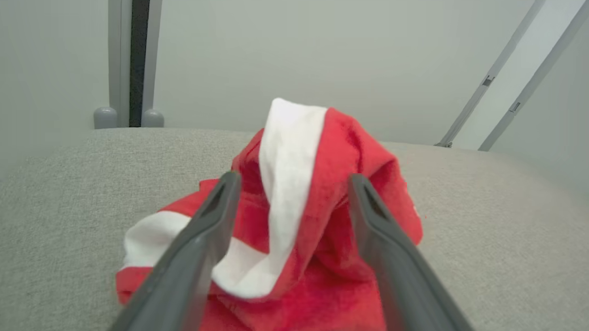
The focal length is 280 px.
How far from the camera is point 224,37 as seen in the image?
52.6 cm

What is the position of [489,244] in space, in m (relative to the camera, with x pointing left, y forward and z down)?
(-0.200, 0.279, 0.081)

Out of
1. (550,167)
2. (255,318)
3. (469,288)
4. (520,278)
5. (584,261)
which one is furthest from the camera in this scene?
(550,167)

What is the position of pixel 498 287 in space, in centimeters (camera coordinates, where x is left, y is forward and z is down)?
(-17.4, 22.9, 10.4)

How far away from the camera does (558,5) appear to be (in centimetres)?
77.1

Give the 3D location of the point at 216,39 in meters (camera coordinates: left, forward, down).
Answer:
(0.148, 0.522, -0.238)

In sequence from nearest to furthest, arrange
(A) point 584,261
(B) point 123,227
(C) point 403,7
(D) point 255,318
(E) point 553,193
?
(D) point 255,318 < (B) point 123,227 < (A) point 584,261 < (E) point 553,193 < (C) point 403,7

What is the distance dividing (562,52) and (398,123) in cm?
50.5

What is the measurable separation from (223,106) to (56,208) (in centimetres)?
45.4

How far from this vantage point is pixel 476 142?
3.329 feet

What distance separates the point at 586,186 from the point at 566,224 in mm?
514

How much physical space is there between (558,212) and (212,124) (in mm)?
656

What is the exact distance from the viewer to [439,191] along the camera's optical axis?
0.34m

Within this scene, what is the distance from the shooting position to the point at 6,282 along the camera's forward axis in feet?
0.48

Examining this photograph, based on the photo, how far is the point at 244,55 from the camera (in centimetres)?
56.3

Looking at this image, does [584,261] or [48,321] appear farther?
[584,261]

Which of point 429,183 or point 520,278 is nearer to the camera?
point 520,278

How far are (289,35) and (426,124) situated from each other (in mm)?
664

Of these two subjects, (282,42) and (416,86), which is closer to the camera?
(282,42)

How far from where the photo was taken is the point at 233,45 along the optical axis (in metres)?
0.54

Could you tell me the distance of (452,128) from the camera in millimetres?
1097

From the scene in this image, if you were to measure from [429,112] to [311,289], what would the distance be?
988 millimetres

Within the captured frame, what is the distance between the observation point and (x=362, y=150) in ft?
0.39
